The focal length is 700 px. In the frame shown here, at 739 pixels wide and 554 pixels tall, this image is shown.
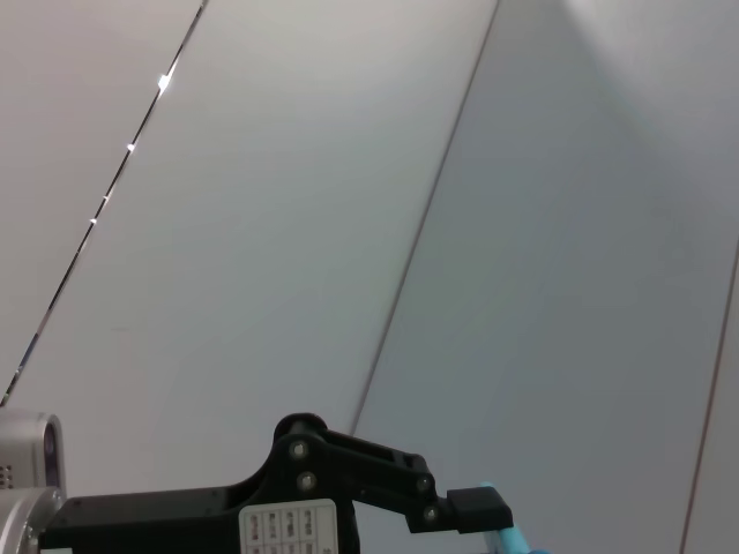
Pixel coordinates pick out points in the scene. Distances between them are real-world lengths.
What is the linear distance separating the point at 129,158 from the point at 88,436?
0.277 m

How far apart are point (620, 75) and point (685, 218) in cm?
22.1

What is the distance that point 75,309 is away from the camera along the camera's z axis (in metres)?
0.676

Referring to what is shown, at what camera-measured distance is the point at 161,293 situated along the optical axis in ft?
2.368

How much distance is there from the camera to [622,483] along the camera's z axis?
1.804ft

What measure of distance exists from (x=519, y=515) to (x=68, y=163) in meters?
0.530

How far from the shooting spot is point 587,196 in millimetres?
720

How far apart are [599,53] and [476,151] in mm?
181

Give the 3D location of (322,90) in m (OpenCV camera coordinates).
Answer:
(-0.066, -0.227, 0.843)

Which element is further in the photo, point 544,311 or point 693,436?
point 544,311

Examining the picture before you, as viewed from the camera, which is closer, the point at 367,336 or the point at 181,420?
the point at 181,420

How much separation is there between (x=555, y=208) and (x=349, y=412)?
1.100 feet

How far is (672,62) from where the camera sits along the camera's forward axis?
0.723 m

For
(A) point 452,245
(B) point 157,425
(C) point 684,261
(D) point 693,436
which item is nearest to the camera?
(D) point 693,436

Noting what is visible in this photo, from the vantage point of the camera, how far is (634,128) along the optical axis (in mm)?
719

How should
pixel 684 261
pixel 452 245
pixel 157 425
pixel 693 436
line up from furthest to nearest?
1. pixel 452 245
2. pixel 157 425
3. pixel 684 261
4. pixel 693 436

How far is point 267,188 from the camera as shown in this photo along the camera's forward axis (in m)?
0.794

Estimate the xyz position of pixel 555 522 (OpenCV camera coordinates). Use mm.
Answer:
(146, 199, 576)

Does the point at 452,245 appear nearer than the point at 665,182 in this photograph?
No

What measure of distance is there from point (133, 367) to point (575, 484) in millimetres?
432

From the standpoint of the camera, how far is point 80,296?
0.679 metres

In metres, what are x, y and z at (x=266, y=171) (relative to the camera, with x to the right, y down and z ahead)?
(-0.126, -0.122, 0.794)

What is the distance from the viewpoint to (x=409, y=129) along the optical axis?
0.910 meters
